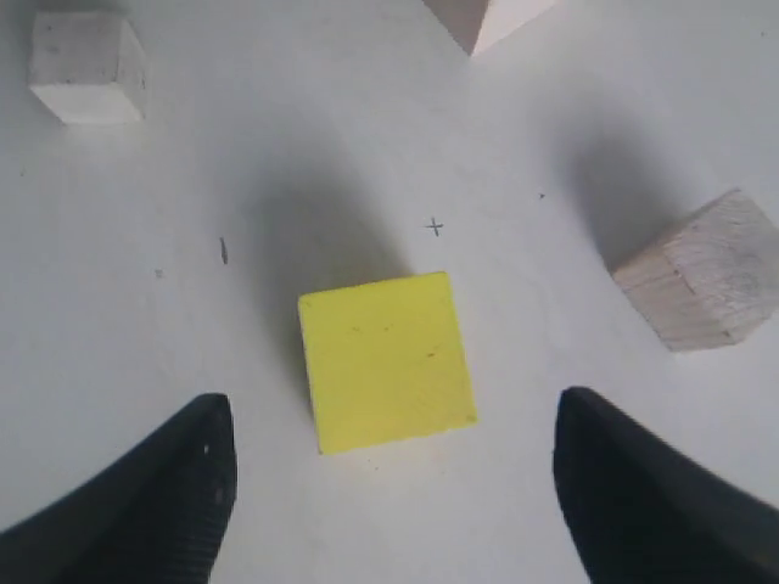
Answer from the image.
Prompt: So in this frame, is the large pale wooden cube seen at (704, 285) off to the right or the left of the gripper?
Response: right

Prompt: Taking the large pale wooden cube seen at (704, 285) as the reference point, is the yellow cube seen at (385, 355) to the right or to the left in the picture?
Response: left

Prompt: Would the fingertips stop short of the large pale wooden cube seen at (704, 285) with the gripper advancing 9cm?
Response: yes

